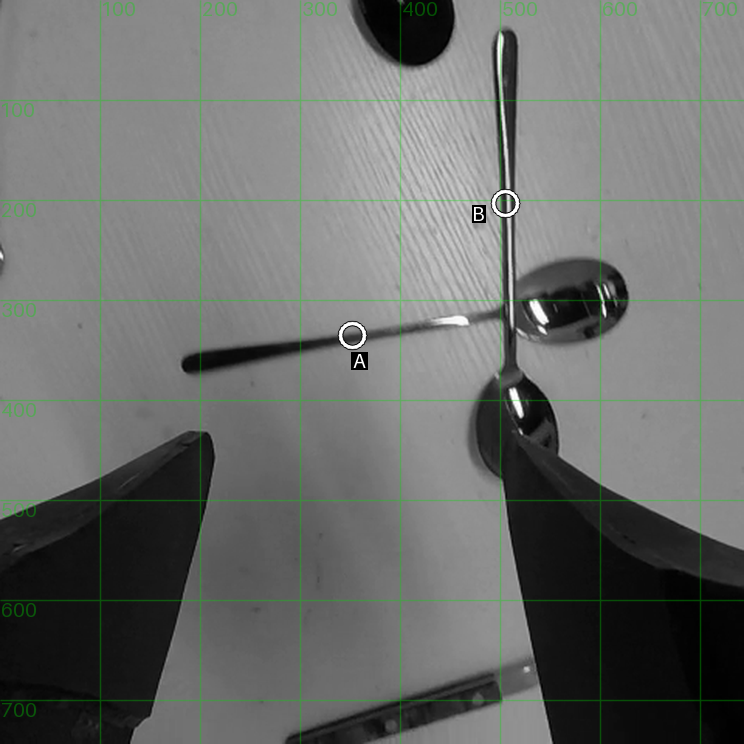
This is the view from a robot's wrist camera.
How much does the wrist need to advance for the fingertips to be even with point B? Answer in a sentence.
The forward distance from the fingertips along the tool axis to point B is 16.4 cm.
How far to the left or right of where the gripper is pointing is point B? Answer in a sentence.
The left-right offset of point B with respect to the end effector is 6.4 cm to the right.
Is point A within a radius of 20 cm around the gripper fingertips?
yes
